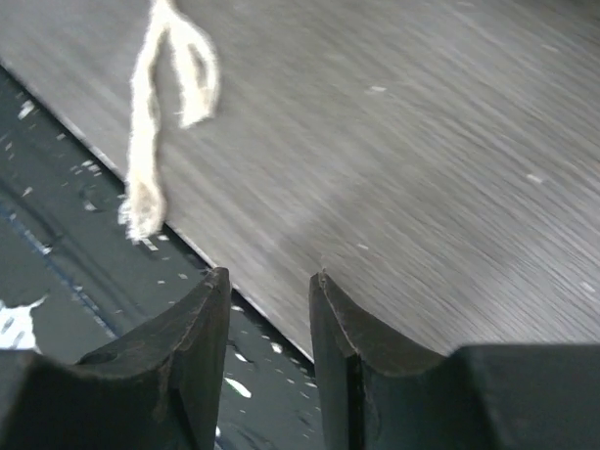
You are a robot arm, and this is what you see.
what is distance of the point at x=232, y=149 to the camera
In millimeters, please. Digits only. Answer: 211
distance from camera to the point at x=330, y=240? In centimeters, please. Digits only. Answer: 20.2
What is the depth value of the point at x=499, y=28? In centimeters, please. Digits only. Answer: 18.5
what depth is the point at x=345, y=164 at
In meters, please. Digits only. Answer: 0.200
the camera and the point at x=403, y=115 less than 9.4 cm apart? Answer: no
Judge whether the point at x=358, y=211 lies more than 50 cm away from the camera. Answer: no
